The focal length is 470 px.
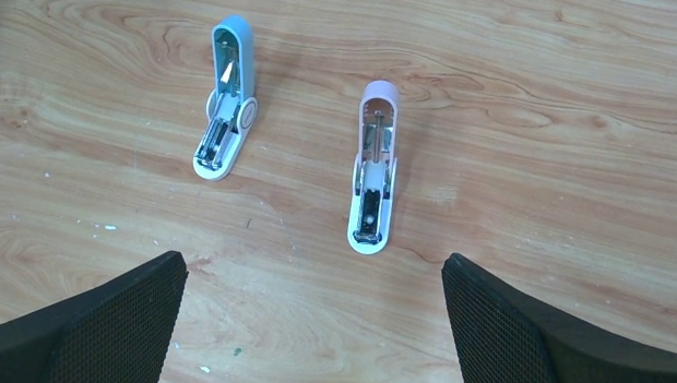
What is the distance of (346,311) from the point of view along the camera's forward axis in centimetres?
31.3

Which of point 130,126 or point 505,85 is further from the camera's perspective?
point 130,126

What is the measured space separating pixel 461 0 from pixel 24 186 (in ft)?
1.187

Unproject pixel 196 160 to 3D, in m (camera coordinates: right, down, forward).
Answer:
(-0.102, -0.022, 0.337)

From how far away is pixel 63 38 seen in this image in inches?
15.01

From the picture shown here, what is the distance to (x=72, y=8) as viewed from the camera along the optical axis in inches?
15.22

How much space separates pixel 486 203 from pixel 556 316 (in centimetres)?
23.2

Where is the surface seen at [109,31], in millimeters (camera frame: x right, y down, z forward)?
(-185, -130, 378)

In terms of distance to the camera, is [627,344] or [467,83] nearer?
[627,344]

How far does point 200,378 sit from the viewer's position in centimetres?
31.4

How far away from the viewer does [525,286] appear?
30.5cm

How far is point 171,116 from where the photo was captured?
1.170 ft

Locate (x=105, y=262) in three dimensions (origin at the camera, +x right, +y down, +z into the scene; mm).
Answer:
(-170, 52, 338)

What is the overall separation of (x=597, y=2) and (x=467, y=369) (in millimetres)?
322

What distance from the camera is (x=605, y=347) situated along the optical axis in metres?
0.076

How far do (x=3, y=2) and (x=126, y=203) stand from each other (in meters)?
0.218

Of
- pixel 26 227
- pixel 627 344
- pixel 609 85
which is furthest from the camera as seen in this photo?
pixel 26 227

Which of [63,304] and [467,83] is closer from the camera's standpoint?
[63,304]

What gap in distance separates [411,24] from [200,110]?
0.560 feet

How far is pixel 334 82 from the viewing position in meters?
0.348

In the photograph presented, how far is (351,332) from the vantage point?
0.310m

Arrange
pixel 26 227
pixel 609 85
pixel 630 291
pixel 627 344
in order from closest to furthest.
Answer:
pixel 627 344 → pixel 630 291 → pixel 609 85 → pixel 26 227

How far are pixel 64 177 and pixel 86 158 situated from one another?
0.022 meters
